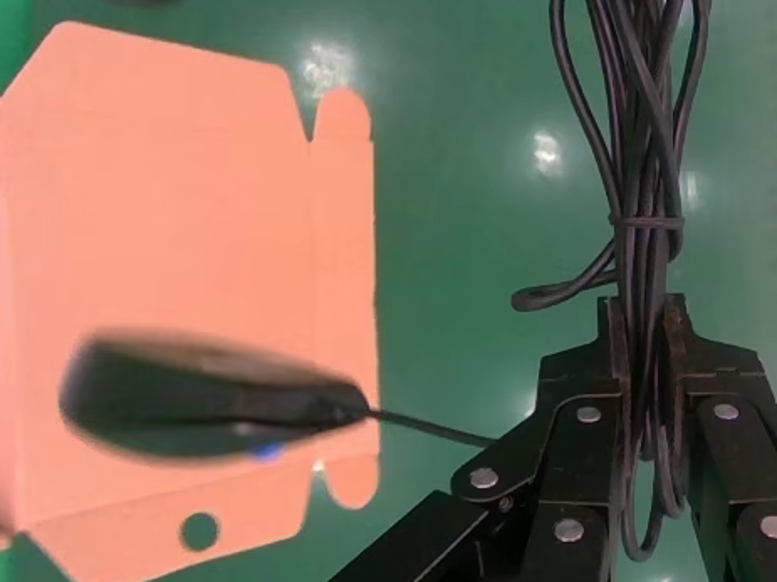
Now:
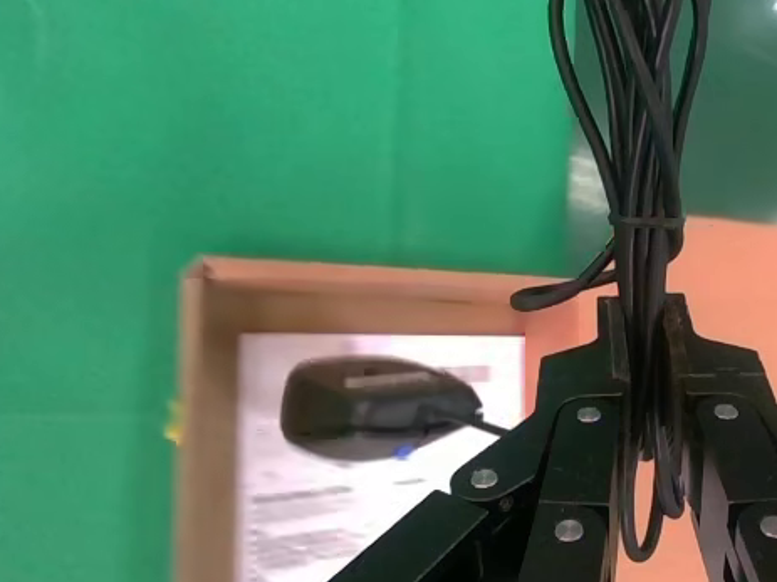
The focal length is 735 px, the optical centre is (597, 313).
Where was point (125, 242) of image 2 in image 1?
out of view
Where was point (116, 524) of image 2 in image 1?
out of view
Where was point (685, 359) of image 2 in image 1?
on the gripper
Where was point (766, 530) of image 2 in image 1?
on the gripper
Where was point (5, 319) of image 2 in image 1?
out of view
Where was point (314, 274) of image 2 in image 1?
out of view
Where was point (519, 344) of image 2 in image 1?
out of view
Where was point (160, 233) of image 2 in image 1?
out of view
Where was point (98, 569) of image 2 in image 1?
out of view
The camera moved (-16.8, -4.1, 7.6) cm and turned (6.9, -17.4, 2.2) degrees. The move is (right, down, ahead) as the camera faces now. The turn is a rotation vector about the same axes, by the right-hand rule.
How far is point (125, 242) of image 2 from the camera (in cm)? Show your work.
In image 1: out of view, so can't triangulate
Estimated depth ≈ 30.2 cm
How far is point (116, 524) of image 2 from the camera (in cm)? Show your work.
In image 1: out of view, so can't triangulate
Estimated depth ≈ 29.0 cm
